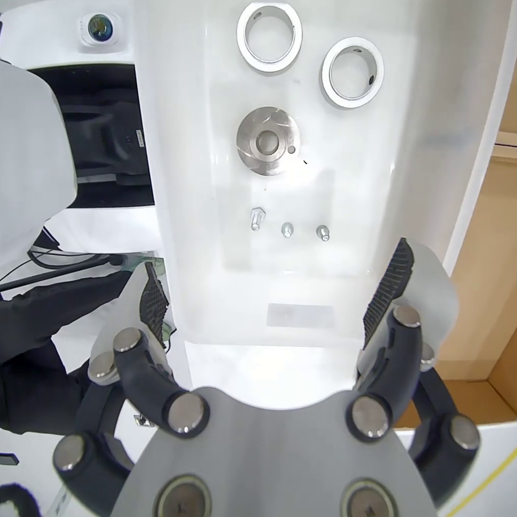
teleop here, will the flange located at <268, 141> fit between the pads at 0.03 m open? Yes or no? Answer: no
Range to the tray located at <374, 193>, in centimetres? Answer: 23.5 cm
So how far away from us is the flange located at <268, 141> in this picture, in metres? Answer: 0.200 m
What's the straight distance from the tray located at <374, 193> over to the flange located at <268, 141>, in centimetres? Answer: 11.4 cm
